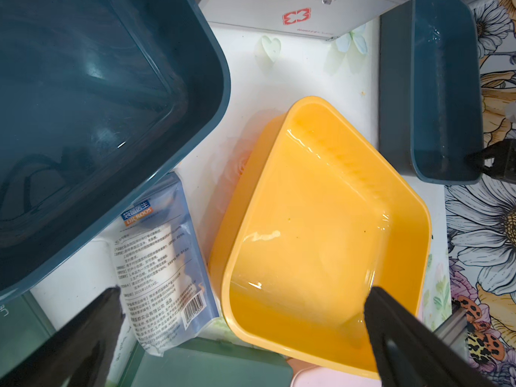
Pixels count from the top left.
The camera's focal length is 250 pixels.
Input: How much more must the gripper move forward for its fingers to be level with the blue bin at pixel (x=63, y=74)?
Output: Around 16.6 cm
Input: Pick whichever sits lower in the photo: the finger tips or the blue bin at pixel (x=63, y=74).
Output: The finger tips
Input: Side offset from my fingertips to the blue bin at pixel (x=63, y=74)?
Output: 16.0 cm to the left
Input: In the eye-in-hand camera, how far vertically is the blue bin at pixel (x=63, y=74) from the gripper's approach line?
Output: 5.1 cm up
